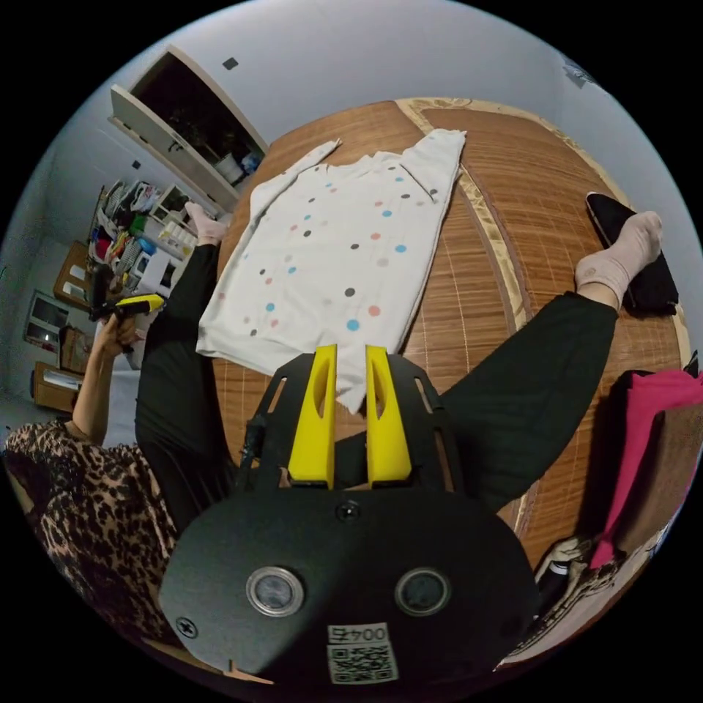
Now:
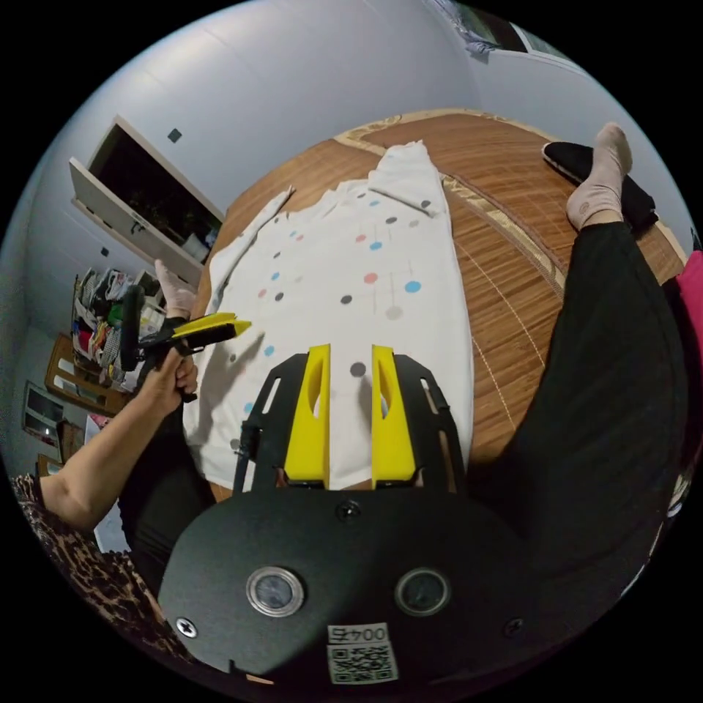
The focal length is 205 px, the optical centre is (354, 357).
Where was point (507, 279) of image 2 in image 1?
[473, 304]
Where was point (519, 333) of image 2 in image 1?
[460, 347]
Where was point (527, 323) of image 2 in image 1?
[470, 342]
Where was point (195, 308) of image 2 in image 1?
[227, 234]
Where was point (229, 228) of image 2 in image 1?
[272, 163]
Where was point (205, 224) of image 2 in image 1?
[244, 145]
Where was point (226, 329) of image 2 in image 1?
moved
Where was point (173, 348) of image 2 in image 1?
moved
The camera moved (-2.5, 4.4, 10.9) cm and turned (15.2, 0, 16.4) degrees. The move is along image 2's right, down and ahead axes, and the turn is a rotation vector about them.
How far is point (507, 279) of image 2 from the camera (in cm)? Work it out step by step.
In image 1: (473, 304)
Lens distortion: too large to triangulate
Estimated depth ≈ 21.6 cm
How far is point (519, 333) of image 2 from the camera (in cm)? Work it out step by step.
In image 1: (460, 347)
Lens distortion: too large to triangulate
Estimated depth ≈ 19.3 cm
